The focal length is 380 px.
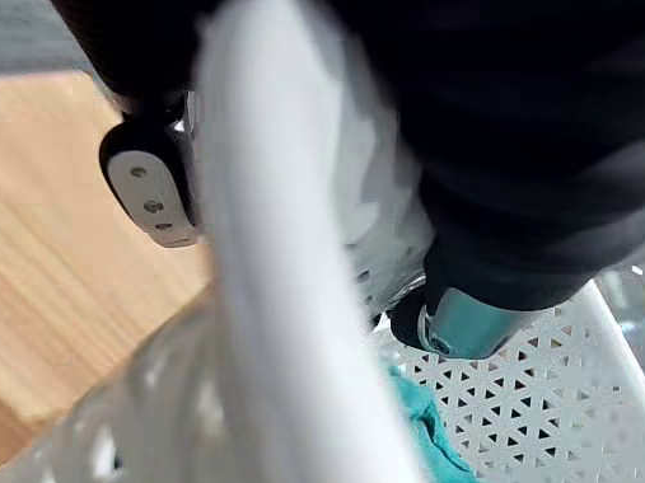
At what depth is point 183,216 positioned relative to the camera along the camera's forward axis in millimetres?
109

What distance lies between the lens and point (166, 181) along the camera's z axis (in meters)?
0.099

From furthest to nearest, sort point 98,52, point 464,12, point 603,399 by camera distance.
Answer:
point 603,399
point 98,52
point 464,12

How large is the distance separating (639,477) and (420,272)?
17.4 cm

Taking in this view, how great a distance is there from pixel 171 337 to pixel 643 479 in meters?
0.214

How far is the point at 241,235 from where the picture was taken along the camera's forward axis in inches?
2.14

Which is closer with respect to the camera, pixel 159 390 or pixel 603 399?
pixel 159 390

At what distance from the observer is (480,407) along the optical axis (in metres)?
0.205

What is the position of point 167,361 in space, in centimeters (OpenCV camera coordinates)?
(-3.1, 2.4, 7.4)

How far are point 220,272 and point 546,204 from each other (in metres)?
0.049

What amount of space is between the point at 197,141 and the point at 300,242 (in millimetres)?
23

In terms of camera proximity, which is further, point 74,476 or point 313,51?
point 74,476

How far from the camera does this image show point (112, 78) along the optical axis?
75 mm

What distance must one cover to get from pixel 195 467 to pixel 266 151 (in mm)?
56

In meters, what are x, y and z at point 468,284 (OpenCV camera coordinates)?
(0.029, 0.009, 0.076)

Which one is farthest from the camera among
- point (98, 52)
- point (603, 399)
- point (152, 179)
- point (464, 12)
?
point (603, 399)

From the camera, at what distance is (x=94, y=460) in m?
0.080

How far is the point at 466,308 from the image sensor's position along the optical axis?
0.082 m

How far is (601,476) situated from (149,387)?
20.8 cm

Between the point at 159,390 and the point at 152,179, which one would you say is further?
the point at 152,179

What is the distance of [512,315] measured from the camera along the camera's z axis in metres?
0.080

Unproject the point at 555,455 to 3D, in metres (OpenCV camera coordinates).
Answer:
(0.117, 0.108, 0.182)

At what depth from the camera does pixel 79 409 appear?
0.288 feet
